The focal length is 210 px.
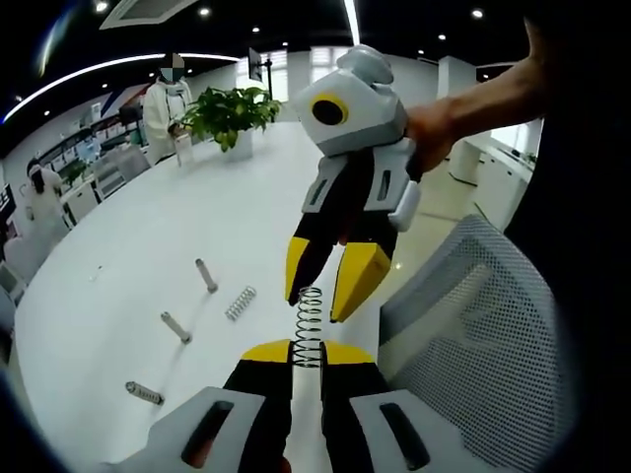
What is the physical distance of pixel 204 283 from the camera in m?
0.290

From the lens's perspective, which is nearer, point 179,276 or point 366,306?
point 366,306

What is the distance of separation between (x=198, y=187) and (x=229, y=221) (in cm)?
27.3

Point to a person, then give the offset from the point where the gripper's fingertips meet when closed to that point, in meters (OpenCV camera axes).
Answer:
(166, 112), offset (-0.924, -0.910, 0.772)

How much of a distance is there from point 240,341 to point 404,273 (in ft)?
4.512

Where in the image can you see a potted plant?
[229,112]

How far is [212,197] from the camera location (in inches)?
20.14

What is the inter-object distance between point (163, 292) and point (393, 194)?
0.345 m

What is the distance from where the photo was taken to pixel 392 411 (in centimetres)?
4.7

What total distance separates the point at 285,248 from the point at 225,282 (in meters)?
0.114

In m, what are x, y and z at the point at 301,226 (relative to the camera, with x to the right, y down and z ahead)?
(-0.007, -0.015, 0.163)

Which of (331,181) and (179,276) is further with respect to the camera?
(179,276)

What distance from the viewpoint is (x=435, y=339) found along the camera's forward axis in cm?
20.6

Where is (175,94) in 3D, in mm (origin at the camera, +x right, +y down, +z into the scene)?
(-894, -1006, 881)

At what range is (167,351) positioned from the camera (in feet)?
0.650

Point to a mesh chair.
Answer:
[473, 326]

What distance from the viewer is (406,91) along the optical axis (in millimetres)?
3477

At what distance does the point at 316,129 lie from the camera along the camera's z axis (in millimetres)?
145

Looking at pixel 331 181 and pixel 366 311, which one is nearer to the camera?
pixel 331 181

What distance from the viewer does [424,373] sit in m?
0.200

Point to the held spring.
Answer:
(308, 323)
